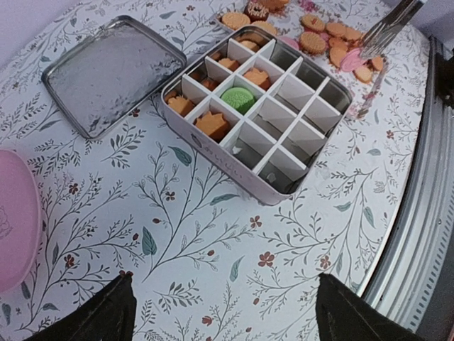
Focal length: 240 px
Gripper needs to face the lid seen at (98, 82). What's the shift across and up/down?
Getting the TCP in line with the lid seen at (98, 82) takes 187 mm to the left and 68 mm up.
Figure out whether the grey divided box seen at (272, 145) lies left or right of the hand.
Horizontally, the grey divided box seen at (272, 145) is offset from the gripper to the right.
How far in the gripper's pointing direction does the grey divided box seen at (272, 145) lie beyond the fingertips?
The axial distance from the jaws to the grey divided box seen at (272, 145) is 179 mm.
